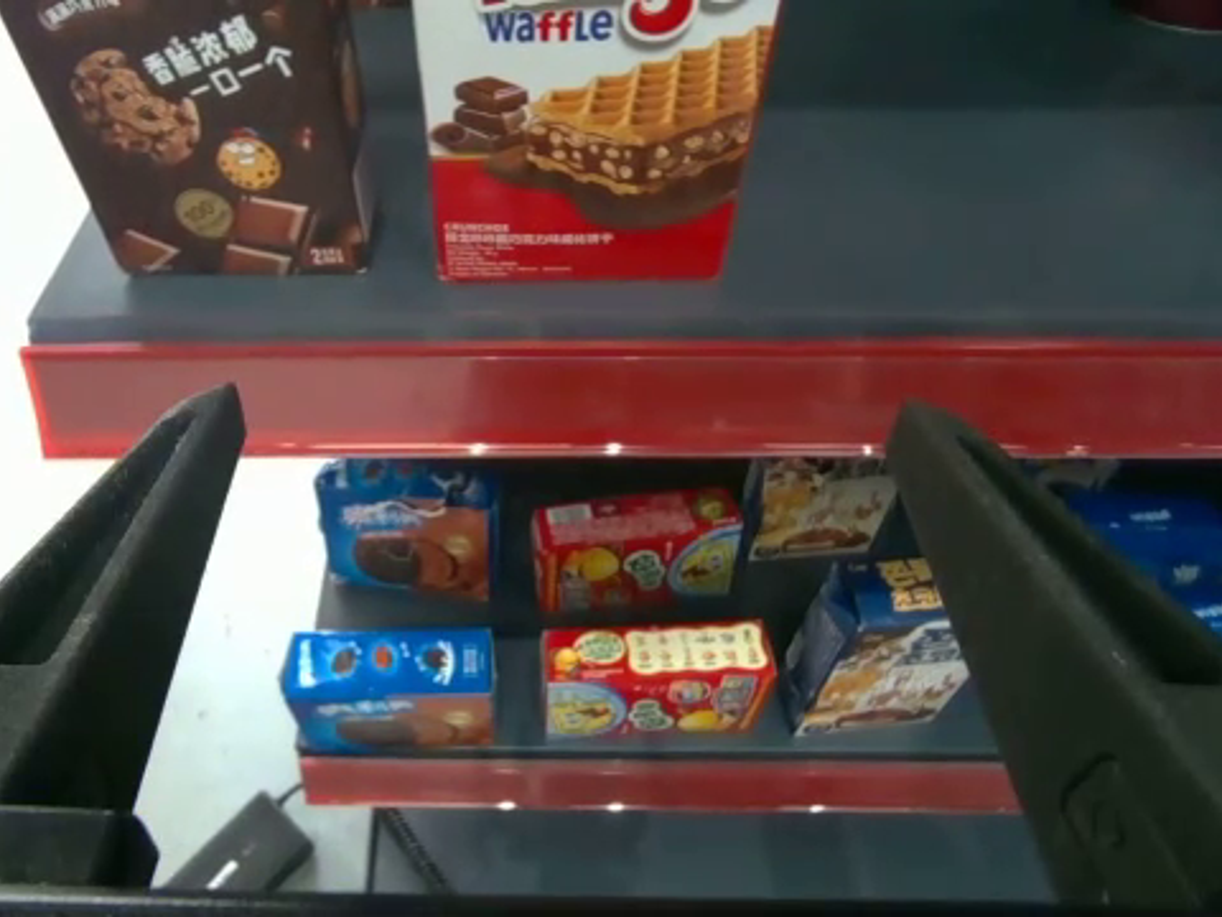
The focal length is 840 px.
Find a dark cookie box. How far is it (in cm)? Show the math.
Position in the image: (202, 90)
Edges: (62, 137), (360, 137)
Apparent span = 360 - 62 = 298 px
Actual span: about 8.4 cm
Depth = focal length * actual span / apparent span = 840 * 8.4 / 298 = 23.7 cm
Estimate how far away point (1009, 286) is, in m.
0.268
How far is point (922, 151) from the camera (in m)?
0.319
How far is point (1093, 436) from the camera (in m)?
0.264
